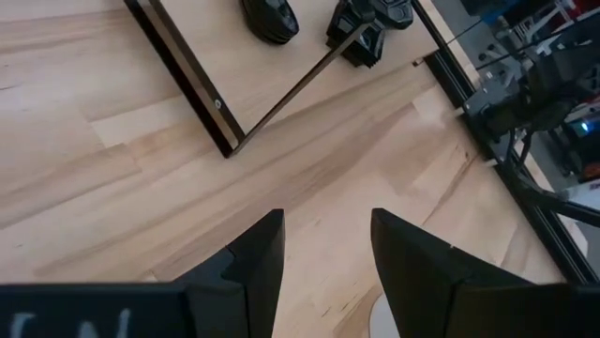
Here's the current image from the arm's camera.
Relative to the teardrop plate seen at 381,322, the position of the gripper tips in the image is higher.
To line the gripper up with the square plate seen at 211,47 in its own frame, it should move 8.5 cm to the left and 6.7 cm up.
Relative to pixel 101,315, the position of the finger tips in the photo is higher.
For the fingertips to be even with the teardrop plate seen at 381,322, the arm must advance 13.1 cm.
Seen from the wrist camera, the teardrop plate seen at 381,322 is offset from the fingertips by 6.6 cm to the right.
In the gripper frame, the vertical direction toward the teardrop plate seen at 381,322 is down.
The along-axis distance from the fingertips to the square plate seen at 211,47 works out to 17.1 cm.
